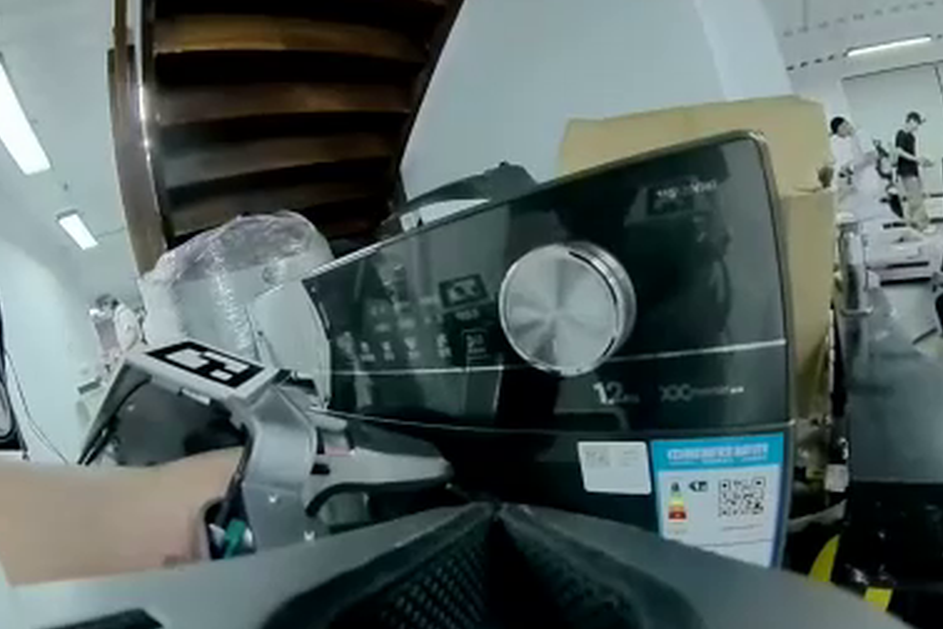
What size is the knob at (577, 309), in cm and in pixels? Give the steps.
Actual span ~ 6.5 cm
Edge pixels: (500, 309), (634, 309)
Span in the image = 634 - 500 = 134 px
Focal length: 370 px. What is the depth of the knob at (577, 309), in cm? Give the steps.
Distance = focal length * actual span / span in the image = 370 * 6.5 / 134 = 17.9 cm
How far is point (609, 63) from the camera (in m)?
1.181
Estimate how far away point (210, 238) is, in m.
0.780
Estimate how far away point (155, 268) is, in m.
0.766
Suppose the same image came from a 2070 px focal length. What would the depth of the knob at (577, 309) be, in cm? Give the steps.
Distance = focal length * actual span / span in the image = 2070 * 6.5 / 134 = 100.4 cm
